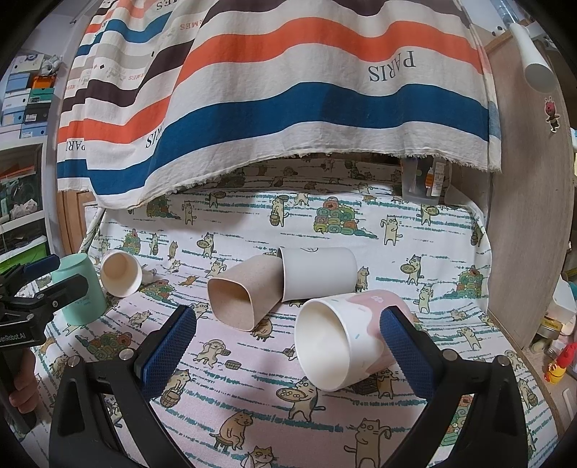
The cat-print cloth at column 252, row 396 and the spot at column 154, row 211 differ in depth, and the closer of them is the cat-print cloth at column 252, row 396.
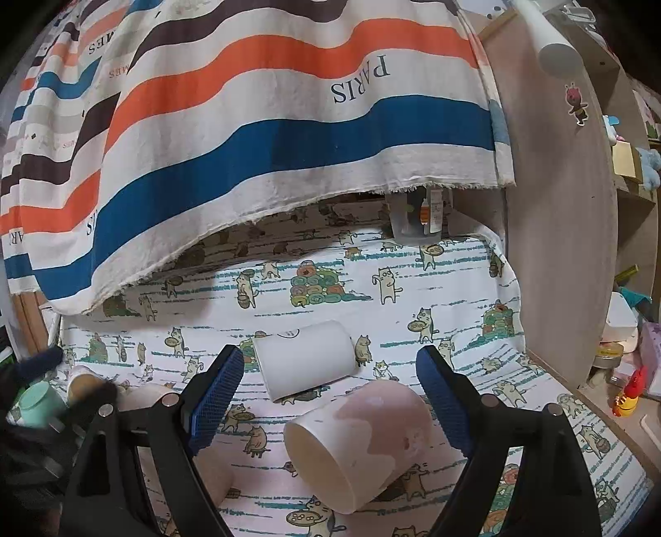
The spot at column 277, row 362 and the tablecloth at column 413, row 264 differ in depth, and the closer of them is the spot at column 277, row 362.
